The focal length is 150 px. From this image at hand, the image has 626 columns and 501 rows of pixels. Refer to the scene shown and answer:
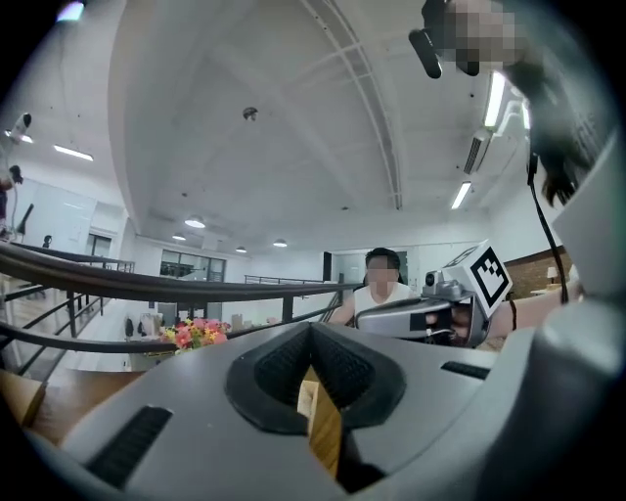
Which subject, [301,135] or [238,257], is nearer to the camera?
[301,135]

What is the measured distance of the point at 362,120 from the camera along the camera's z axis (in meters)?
1.859

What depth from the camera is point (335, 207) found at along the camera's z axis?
4403 millimetres

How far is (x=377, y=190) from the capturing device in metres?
3.532

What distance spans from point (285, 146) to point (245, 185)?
1.599 m

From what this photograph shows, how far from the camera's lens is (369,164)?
9.115 feet

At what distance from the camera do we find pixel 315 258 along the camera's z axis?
6.117 meters

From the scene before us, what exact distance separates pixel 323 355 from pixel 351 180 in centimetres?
380.0

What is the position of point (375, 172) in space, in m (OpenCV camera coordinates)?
(1.469, -1.769, 2.964)

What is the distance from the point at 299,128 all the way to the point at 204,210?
13.190 feet

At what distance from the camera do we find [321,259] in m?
6.058

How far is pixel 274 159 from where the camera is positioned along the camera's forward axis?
108.04 inches

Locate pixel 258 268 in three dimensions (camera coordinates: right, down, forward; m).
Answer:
(-2.349, 0.820, 6.511)

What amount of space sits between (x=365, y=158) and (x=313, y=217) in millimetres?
2743

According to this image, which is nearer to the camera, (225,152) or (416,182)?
(225,152)

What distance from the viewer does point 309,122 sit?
1987 mm

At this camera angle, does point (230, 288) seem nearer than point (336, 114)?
Yes
